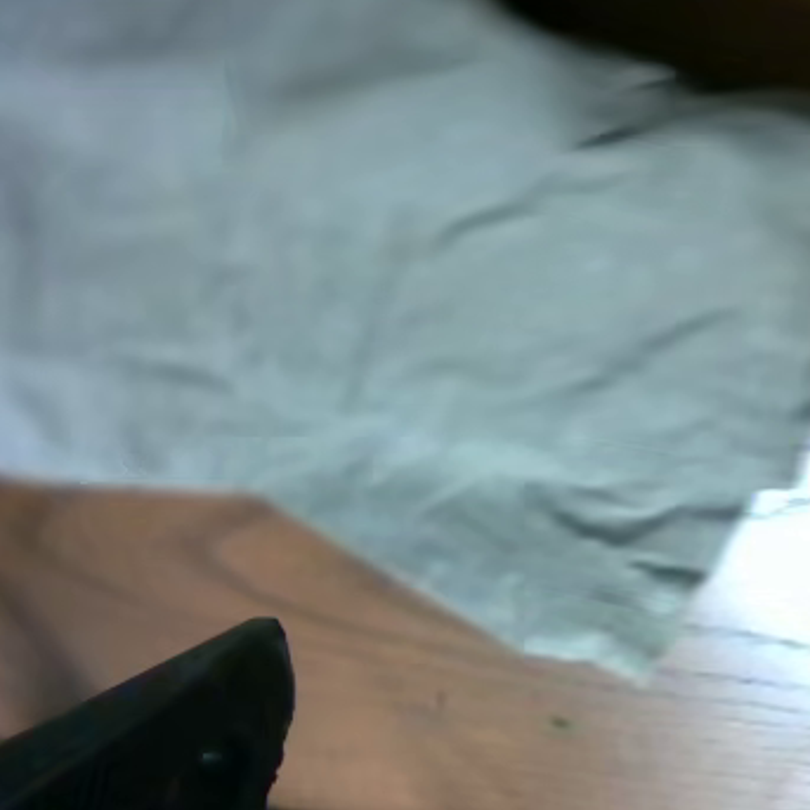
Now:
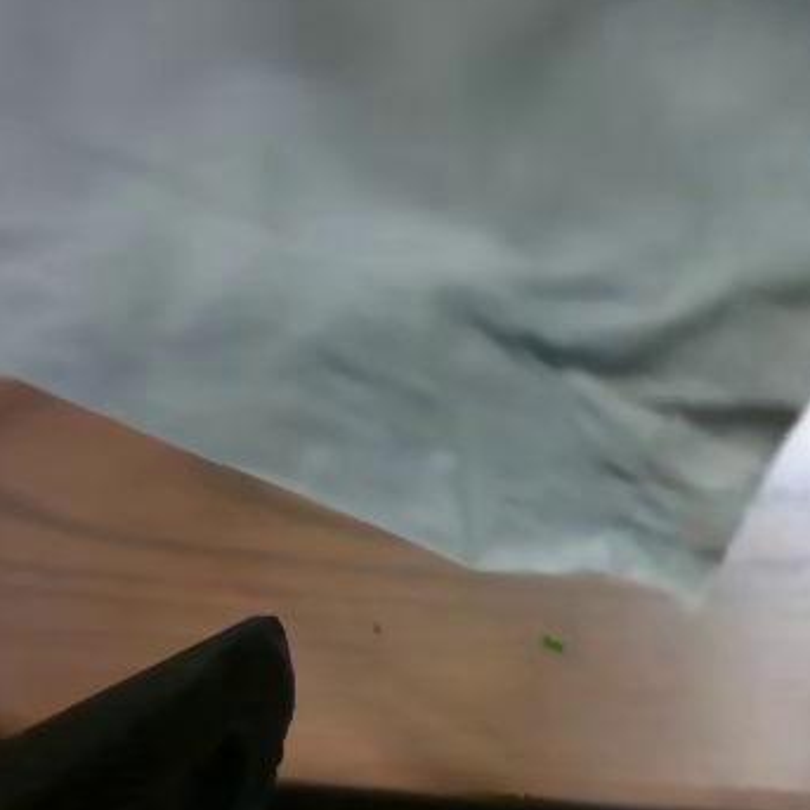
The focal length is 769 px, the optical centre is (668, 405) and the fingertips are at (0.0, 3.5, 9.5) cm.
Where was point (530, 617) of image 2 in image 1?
[548, 699]
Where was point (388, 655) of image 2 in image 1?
[445, 719]
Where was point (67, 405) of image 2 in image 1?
[287, 515]
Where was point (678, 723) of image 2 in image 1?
[640, 794]
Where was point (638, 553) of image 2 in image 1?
[615, 649]
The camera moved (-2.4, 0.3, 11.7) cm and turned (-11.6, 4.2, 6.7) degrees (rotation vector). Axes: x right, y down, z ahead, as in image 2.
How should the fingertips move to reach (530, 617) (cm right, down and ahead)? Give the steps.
In image 1: (548, 699)
Lens distortion: small
Without the rotation = (548, 699) rotated by (11.6, -4.2, -6.7) degrees = (523, 548)
Disparity in y = 548 - 617 = -69 px
Pixels from centre = 548 - 405 = 143 px
Depth = (focal length * move down - pixels from centre * move ahead) / disparity = (769 * 0.3 - 143 * 11.7) / (-69) = (230.7 - 1673.1) / (-69) = -1442.4 / (-69) = 20.9 cm
Right of the camera = (x - centre x) * depth / focal length = (530 - 668) * 20.9 / 769 = -3.8 cm
Down from the camera = (y - centre y) * depth / focal length = (617 - 405) * 20.9 / 769 = 5.8 cm
From the fingertips = (right, down, depth) - fingertips = (-3.8, 5.8, 20.9) - (0.0, 3.5, 9.5) = (-3.8, 2.3, 11.4) cm
Would the fingertips close on that exact spot? no
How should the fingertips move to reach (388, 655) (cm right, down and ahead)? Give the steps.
In image 1: (445, 719)
Lens distortion: small
Without the rotation = (445, 719) rotated by (11.6, -4.2, -6.7) degrees = (427, 580)
Disparity in y = 580 - 655 = -75 px
Pixels from centre = 580 - 405 = 175 px
Depth = (focal length * move down - pixels from centre * move ahead) / disparity = (769 * 0.3 - 175 * 11.7) / (-75) = (230.7 - 2047.5) / (-75) = -1816.8 / (-75) = 24.2 cm
Right of the camera = (x - centre x) * depth / focal length = (388 - 668) * 24.2 / 769 = -8.8 cm
Down from the camera = (y - centre y) * depth / focal length = (655 - 405) * 24.2 / 769 = 7.9 cm
From the fingertips = (right, down, depth) - fingertips = (-8.8, 7.9, 24.2) - (0.0, 3.5, 9.5) = (-8.8, 4.4, 14.7) cm
Would the fingertips close on that exact spot? no
